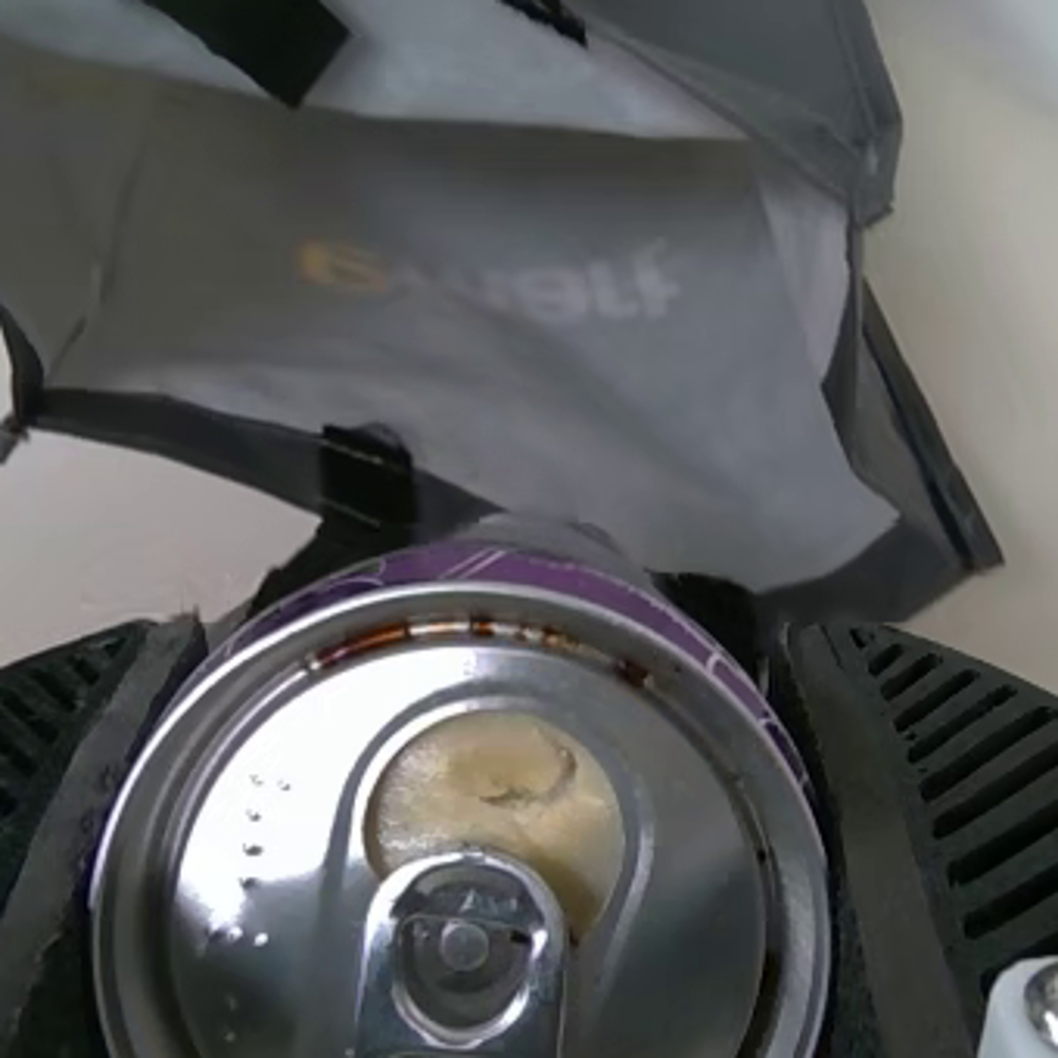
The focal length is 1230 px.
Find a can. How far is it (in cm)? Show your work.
Pixel: (465, 869)
Edges: (109, 1047), (809, 814)
Apparent size = sqrt((809 - 109)^2 + (1047 - 814)^2) = 738 px
Actual size ≈ 5.4 cm
Distance = focal length * actual size / apparent size = 1230 * 5.4 / 738 = 9.0 cm
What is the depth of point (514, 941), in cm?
8.8
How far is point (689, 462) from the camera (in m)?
0.43
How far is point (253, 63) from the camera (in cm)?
25.9
